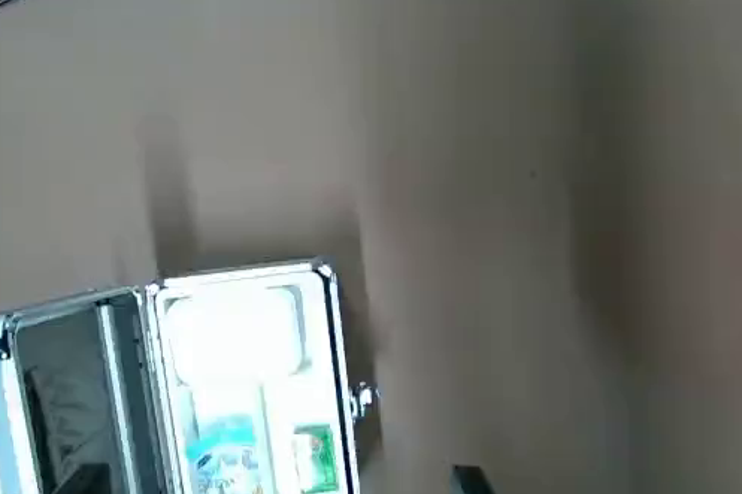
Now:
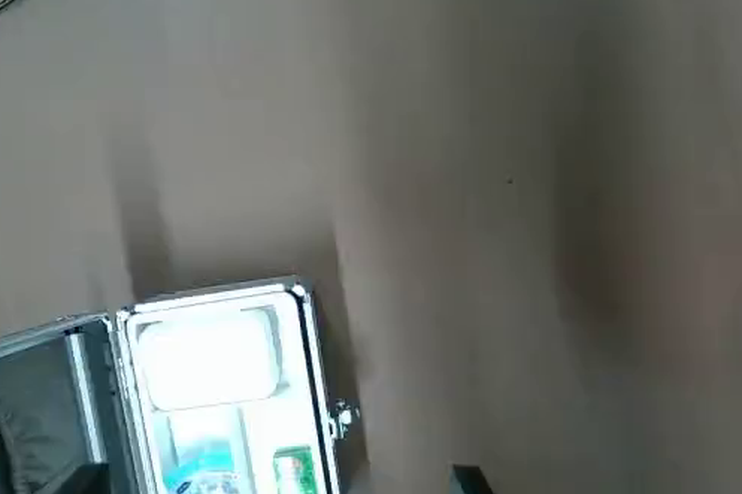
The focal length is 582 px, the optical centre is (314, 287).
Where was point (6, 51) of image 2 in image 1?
[41, 28]
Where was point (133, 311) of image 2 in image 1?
[162, 285]
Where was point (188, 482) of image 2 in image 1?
[209, 456]
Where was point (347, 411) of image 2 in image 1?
[367, 390]
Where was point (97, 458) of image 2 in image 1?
[123, 429]
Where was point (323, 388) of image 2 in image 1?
[345, 368]
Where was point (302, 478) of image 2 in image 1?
[321, 455]
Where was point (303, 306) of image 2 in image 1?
[330, 286]
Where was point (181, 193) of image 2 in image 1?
[208, 174]
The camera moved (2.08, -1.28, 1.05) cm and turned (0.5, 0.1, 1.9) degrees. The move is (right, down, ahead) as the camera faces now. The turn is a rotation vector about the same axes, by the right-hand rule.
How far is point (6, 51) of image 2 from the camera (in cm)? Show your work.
Match in image 1: (41, 28)
Lens distortion: small
Without the rotation = (41, 28) rotated by (-0.5, -0.1, -1.9) degrees = (32, 43)
Shift in x = 32 - 6 = 26 px
Pixels from centre = 32 - 314 = -282 px
Depth = (focal length * move right - pixels from centre * move ahead) / shift = (582 * 2.08 - (-282) * 1.05) / 26 = (1210.56 - (-296.1)) / 26 = 1506.66 / 26 = 57.9 cm
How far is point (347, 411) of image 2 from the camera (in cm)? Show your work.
Match in image 1: (367, 390)
Lens distortion: small
Without the rotation = (367, 390) rotated by (-0.5, -0.1, -1.9) degrees = (370, 393)
Shift in x = 370 - 347 = 23 px
Pixels from centre = 370 - 314 = 56 px
Depth = (focal length * move right - pixels from centre * move ahead) / shift = (582 * 2.08 - 56 * 1.05) / 23 = (1210.56 - 58.8) / 23 = 1151.76 / 23 = 50.1 cm
